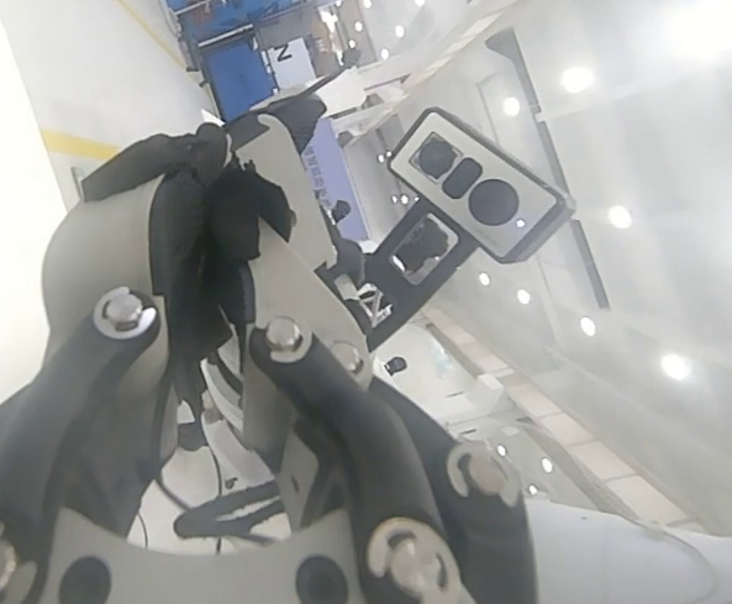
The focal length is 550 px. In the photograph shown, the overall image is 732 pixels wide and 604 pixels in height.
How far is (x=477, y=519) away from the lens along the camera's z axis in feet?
0.268

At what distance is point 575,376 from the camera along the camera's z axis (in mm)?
7687

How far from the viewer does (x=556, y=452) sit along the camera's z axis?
7.481 m

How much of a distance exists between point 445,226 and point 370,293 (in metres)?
0.048

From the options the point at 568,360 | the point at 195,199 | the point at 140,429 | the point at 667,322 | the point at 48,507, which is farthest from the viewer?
the point at 568,360

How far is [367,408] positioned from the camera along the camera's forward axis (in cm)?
8.9

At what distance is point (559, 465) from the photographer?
293.99 inches

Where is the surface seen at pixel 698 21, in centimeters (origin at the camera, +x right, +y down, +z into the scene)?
(246.9, -221.9, 472.3)

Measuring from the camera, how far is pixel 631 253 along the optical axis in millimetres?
6220

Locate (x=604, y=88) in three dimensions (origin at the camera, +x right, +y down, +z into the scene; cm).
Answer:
(215.9, -208.2, 568.1)

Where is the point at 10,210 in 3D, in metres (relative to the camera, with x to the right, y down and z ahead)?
(-0.362, -0.089, 0.488)

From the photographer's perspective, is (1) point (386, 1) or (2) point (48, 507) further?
(1) point (386, 1)

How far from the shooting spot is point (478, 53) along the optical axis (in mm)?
6729

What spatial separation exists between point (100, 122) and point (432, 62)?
200.83 inches

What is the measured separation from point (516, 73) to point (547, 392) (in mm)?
3825

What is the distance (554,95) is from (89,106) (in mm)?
5179

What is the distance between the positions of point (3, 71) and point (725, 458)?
6.902 m

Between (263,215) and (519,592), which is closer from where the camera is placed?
(519,592)

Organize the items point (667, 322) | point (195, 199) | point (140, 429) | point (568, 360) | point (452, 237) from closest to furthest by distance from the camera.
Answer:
point (140, 429) → point (195, 199) → point (452, 237) → point (667, 322) → point (568, 360)

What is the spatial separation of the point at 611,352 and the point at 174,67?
5.551 meters

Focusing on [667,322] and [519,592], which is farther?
[667,322]

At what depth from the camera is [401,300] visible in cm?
27.2

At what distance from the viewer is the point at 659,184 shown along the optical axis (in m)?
5.600
